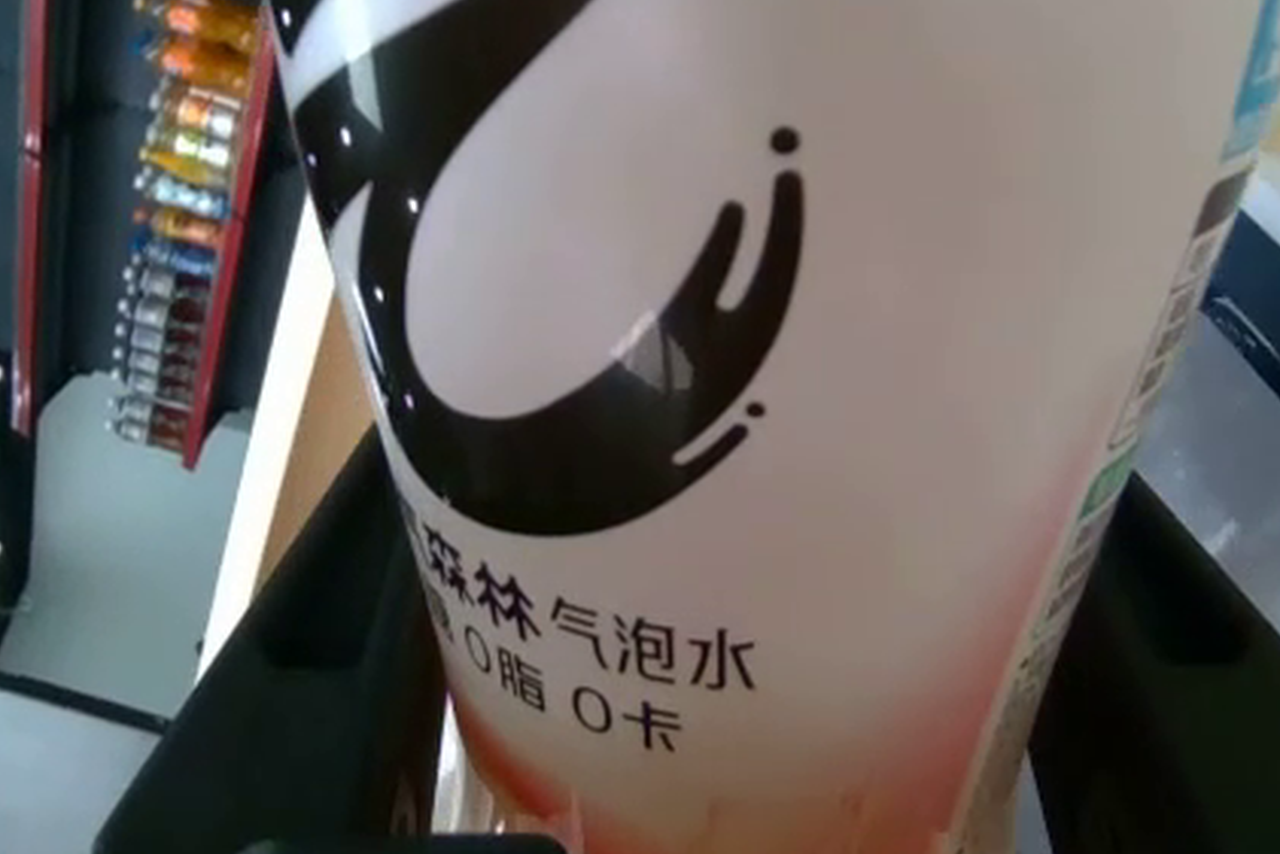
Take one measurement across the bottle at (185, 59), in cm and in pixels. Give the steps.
Real size ≈ 22.5 cm
Edges: (139, 46), (247, 76)
Size in pixels = sqrt((247 - 139)^2 + (76 - 46)^2) = 112 px
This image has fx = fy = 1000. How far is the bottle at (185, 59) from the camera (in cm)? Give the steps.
Depth = focal length * real size / size in pixels = 1000 * 22.5 / 112 = 200.9 cm
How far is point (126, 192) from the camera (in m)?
2.12
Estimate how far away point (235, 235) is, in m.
2.05
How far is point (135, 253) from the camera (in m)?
2.14
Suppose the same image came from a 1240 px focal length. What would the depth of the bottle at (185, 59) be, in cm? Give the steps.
Depth = focal length * real size / size in pixels = 1240 * 22.5 / 112 = 249.1 cm
